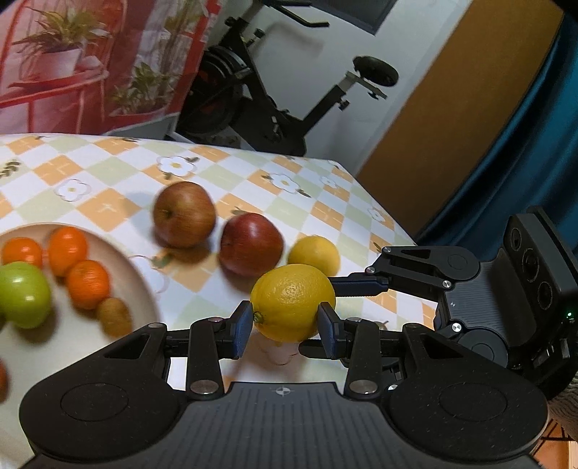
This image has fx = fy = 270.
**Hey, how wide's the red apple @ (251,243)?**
5.6 cm

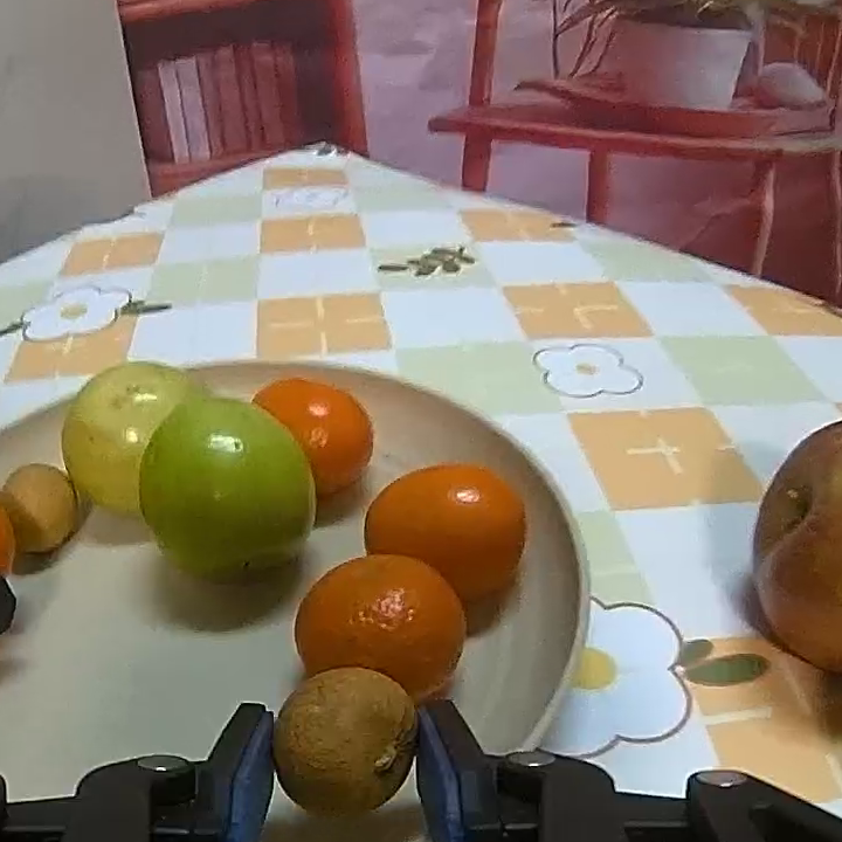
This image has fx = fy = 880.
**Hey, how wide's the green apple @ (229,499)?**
4.5 cm

